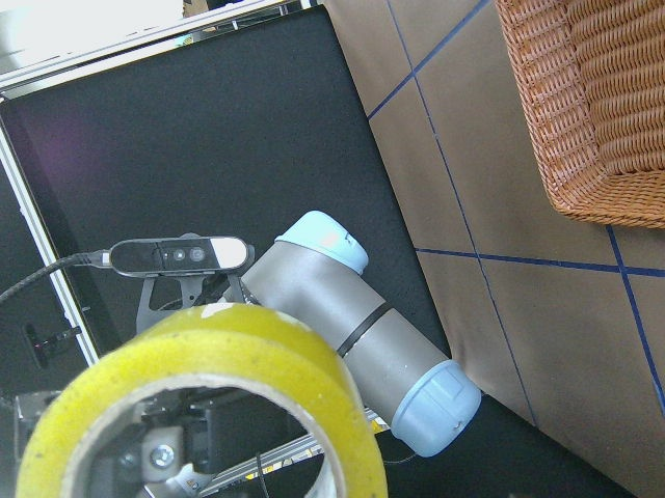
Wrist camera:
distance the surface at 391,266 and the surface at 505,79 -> 803 mm.
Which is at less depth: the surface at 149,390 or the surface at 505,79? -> The surface at 149,390.
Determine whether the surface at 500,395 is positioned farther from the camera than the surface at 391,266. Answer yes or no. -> No.
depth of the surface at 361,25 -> 1149 mm.
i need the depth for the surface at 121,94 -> 1302 mm.
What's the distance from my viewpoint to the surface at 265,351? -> 172 mm.
